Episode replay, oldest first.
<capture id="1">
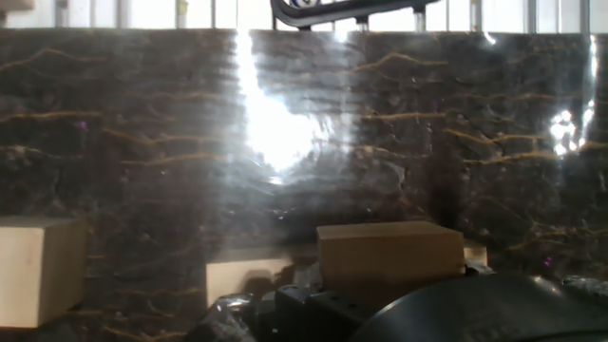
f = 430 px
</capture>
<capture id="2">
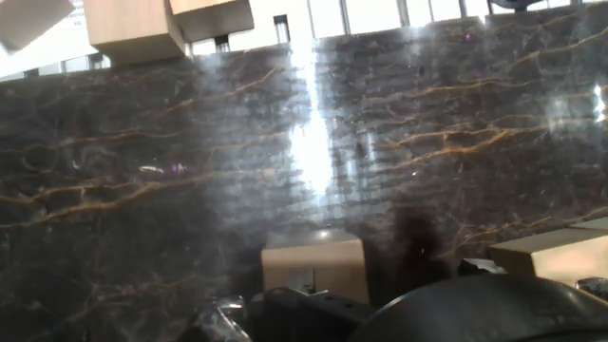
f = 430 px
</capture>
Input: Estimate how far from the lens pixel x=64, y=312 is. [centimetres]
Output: roughly 29.0 centimeters
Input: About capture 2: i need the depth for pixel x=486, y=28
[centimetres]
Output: roughly 32.2 centimeters
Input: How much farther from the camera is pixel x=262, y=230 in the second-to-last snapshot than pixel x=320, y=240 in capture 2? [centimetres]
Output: 5.6 centimeters
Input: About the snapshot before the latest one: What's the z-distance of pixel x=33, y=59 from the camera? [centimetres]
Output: roughly 31.8 centimeters
